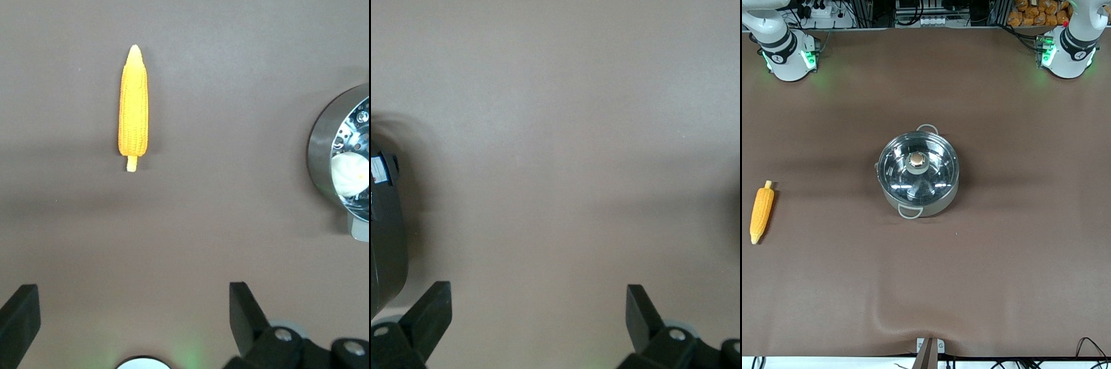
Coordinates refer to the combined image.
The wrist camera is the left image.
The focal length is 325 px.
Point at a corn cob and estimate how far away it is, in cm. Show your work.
Location: (133, 108)
Endpoints: (133, 45), (133, 171)
Size in the image = 171 - 45 = 126 px
Physical size: about 20.8 cm
Depth = focal length * physical size / size in the image = 325 * 20.8 / 126 = 53.7 cm
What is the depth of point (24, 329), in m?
0.133
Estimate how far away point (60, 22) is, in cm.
52.7
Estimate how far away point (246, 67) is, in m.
0.547
